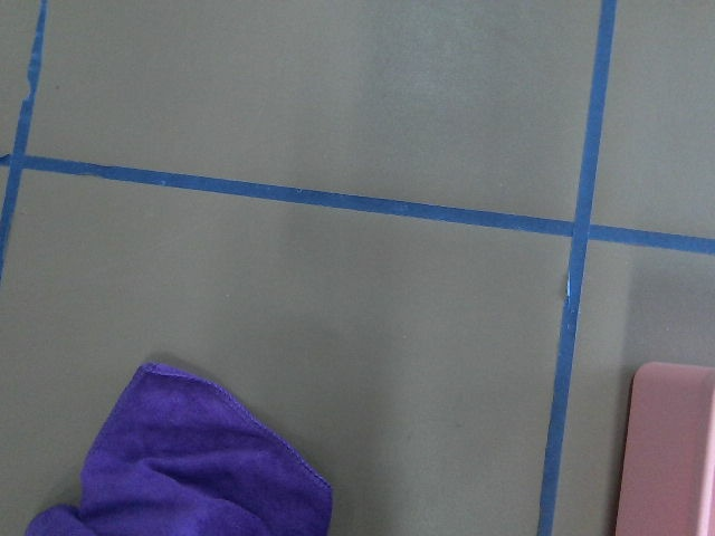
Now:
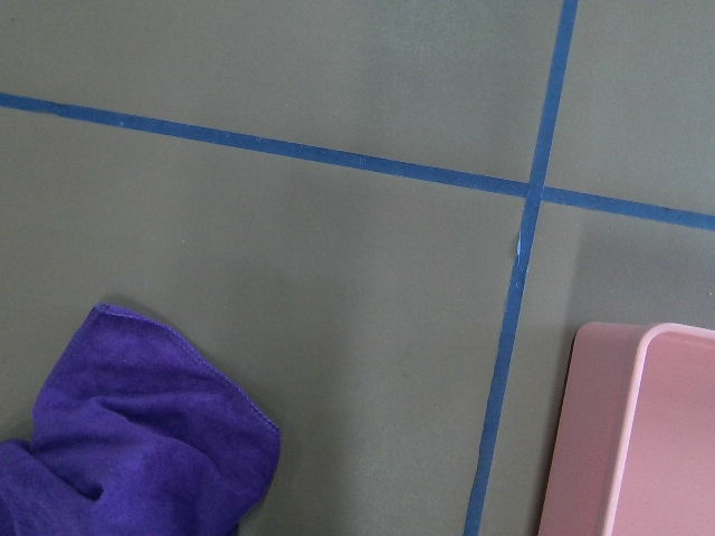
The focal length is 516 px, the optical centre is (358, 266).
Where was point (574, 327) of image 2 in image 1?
[632, 368]
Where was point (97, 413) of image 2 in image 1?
[146, 476]
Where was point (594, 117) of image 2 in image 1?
[637, 152]
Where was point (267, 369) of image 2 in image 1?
[316, 423]
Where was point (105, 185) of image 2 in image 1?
[148, 244]
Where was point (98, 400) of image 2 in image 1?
[146, 462]
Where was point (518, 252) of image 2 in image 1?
[568, 293]
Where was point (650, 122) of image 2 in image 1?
[695, 154]
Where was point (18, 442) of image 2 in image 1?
[66, 509]
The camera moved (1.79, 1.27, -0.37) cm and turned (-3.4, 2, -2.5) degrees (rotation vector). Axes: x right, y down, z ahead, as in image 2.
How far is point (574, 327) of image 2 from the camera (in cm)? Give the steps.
Same point in image 1: (632, 368)
Lens distortion: small
Corrected for the turn = (632, 368) rotated by (3.4, -2, 2.5) degrees = (603, 346)
Parallax in x = 603 - 574 = 29 px
Pixels from centre = 603 - 358 = 245 px
Depth = (focal length * move right - pixels from centre * move ahead) / parallax = (516 * 1.79 - 245 * (-0.37)) / 29 = (923.64 - (-90.65)) / 29 = 1014.29 / 29 = 35.0 cm
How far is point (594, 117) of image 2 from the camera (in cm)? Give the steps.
Same point in image 1: (637, 152)
Lens distortion: small
Corrected for the turn = (637, 152) rotated by (3.4, -2, 2.5) degrees = (623, 134)
Parallax in x = 623 - 594 = 29 px
Pixels from centre = 623 - 358 = 265 px
Depth = (focal length * move right - pixels from centre * move ahead) / parallax = (516 * 1.79 - 265 * (-0.37)) / 29 = (923.64 - (-98.05)) / 29 = 1021.69 / 29 = 35.2 cm
